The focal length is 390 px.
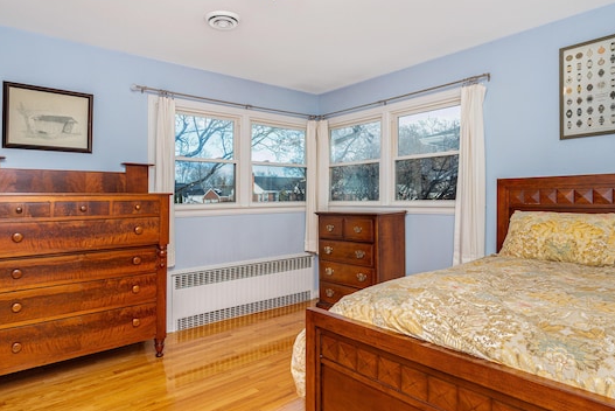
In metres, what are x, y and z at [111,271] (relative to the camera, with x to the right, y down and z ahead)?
(-1.36, 0.46, 2.71)

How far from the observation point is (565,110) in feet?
8.73

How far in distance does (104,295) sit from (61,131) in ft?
4.27

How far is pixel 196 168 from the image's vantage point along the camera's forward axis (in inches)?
147

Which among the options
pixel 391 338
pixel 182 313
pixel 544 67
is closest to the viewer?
pixel 391 338

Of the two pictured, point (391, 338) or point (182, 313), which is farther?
point (182, 313)

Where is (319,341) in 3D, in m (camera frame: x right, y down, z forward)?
(0.05, 0.60, 1.70)

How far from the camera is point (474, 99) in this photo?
10.2 ft

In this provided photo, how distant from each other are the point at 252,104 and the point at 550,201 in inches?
113

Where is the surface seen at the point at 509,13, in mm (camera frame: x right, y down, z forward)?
(1372, -1304, 2578)

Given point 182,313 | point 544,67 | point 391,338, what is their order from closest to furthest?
point 391,338
point 544,67
point 182,313

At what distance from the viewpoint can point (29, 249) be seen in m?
2.42

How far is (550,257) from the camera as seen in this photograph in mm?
2285

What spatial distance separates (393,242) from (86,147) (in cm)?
271

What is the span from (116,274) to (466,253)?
265cm

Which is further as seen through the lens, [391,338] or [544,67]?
[544,67]

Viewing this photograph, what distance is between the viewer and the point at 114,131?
10.5ft

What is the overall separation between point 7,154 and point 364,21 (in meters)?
2.69

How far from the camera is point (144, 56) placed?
3342 mm

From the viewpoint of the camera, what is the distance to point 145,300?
2.86 meters

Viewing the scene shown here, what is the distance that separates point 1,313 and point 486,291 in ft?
8.76

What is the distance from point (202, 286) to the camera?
12.0 ft
